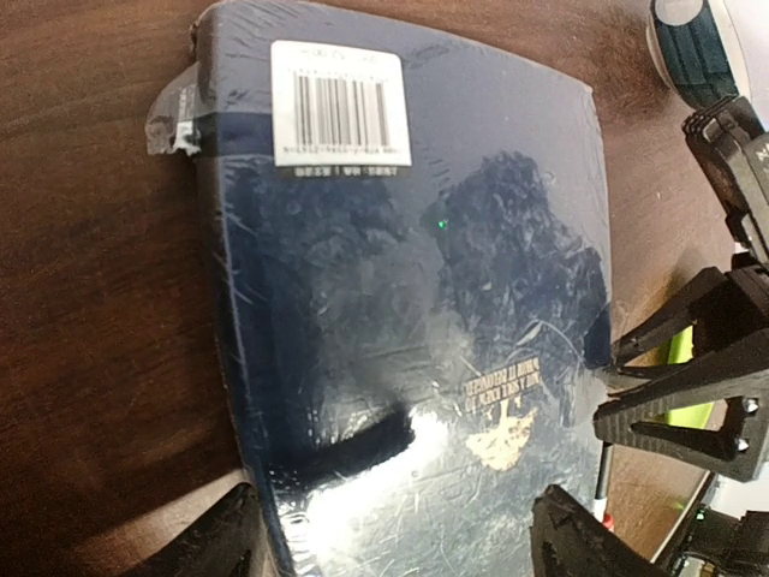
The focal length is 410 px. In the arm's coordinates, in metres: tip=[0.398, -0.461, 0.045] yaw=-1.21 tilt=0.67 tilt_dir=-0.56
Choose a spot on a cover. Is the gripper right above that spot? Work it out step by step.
Cover: at (401, 179)
Where the gripper would land: (379, 494)
Error right in the picture ≈ 0.005 m
Error up in the picture ≈ 0.082 m
Picture right, in the arm's axes = (cos(yaw), sin(yaw)) = (cos(-1.21), sin(-1.21)) = (0.353, -0.936)
Picture up, in the arm's axes = (-sin(yaw), cos(yaw)) = (0.936, 0.353)
Move = error right * picture right + error up * picture up = 0.005 * (0.353, -0.936) + 0.082 * (0.936, 0.353) = (0.079, 0.024) m
Target = tip + move = (0.398, -0.461) + (0.079, 0.024) = (0.477, -0.437) m
Length of the move = sqrt(0.079^2 + 0.024^2) = 0.083 m
Lined up (within 0.02 m)? 0.083 >= 0.02, so no
